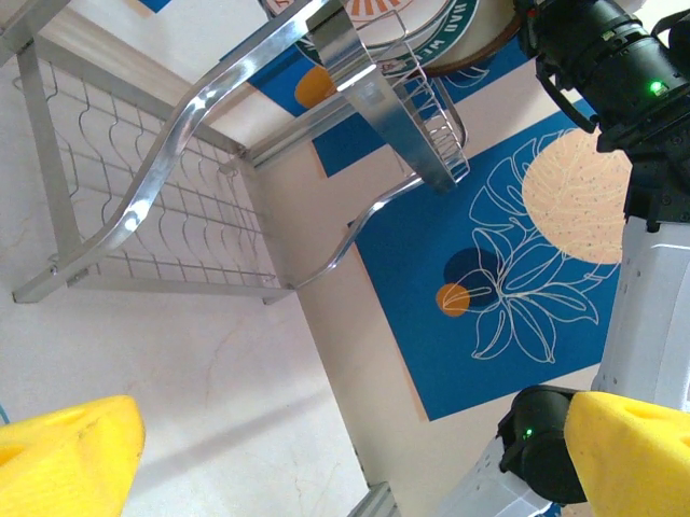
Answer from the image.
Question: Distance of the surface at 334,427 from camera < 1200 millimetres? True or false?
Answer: true

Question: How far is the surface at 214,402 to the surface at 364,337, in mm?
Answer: 385 millimetres

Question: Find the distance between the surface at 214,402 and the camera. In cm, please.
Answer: 51.6 centimetres

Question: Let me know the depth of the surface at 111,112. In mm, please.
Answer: 533 millimetres

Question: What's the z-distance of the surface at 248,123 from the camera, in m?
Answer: 0.849 metres

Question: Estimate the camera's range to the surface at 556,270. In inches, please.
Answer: 28.5 inches

